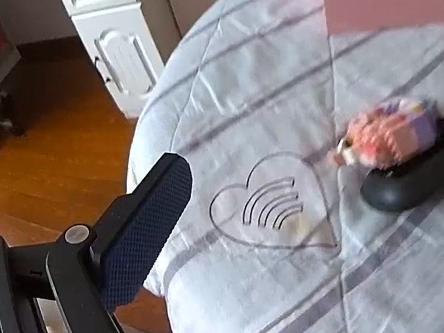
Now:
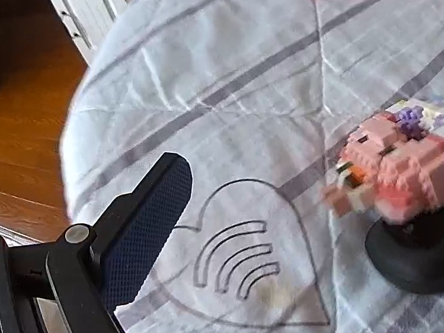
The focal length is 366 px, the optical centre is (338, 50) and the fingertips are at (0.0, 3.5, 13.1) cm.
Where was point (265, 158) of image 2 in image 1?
[294, 140]
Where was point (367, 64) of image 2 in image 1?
[367, 79]
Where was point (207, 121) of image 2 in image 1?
[252, 119]
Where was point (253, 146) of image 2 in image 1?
[285, 133]
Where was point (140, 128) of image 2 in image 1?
[202, 125]
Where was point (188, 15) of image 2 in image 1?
[233, 50]
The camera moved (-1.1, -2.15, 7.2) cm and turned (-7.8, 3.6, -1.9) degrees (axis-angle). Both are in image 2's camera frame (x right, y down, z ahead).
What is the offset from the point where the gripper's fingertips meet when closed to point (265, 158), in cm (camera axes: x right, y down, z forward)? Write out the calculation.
Same point in image 1: (294, 140)
Lens distortion: small
Corrected for the turn = (294, 140) rotated by (7.8, -3.6, 1.9) degrees = (270, 87)
Shift in y = 87 − 158 = -71 px
Pixels from centre = 87 − 50 = 37 px
Depth = (focal length × move down − pixels from centre × move ahead) ÷ shift = (366 × (-2.15) − 37 × 7.2) ÷ (-71) = (-786.9 − 266.4) ÷ (-71) = -1053.3 ÷ (-71) = 14.8 cm
Right of the camera ≈ -3.1 cm
Down from the camera ≈ 4.6 cm
Offset = (right, down, depth) − fingertips = (-3.1, 4.6, 14.8) − (0.0, 3.5, 13.1) = (-3.1, 1.1, 1.7) cm
Between the fingers? maybe
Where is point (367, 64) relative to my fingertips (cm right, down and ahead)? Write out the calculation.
Same point in image 1: (367, 79)
Lens distortion: small
Corrected for the turn = (367, 79) rotated by (7.8, -3.6, 1.9) degrees = (344, 30)
Shift in y = 30 − 64 = -34 px
Pixels from centre = 30 − 50 = -20 px
Depth = (focal length × move down − pixels from centre × move ahead) ÷ shift = (366 × (-2.15) − (-20) × 7.2) ÷ (-34) = (-786.9 − (-144)) ÷ (-34) = -642.9 ÷ (-34) = 18.9 cm
Right of the camera = (x − centre x) × depth ÷ focal length = (367 − 338) × 18.9 ÷ 366 = 1.5 cm
Down from the camera = (y − centre y) × depth ÷ focal length = (64 − 50) × 18.9 ÷ 366 = 0.7 cm
Offset = (right, down, depth) − fingertips = (1.5, 0.7, 18.9) − (0.0, 3.5, 13.1) = (1.5, -2.8, 5.8) cm
Between the fingers? no
